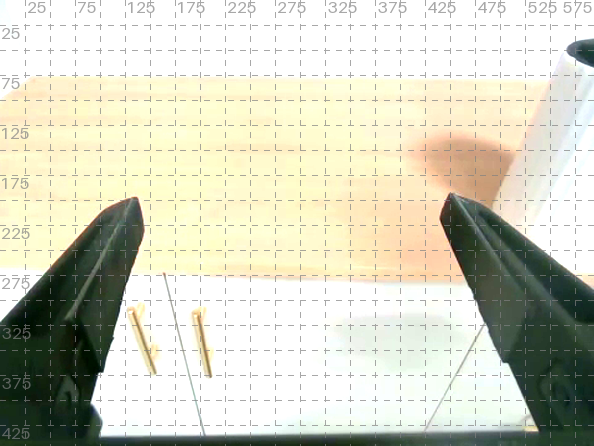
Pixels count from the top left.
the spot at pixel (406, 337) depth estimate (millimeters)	538
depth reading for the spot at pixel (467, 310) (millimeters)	498
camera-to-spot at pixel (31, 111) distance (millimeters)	709
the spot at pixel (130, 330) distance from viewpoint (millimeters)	514
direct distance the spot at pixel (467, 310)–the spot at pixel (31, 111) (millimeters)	791
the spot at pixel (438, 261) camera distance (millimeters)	444
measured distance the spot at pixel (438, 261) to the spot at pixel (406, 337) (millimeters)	145
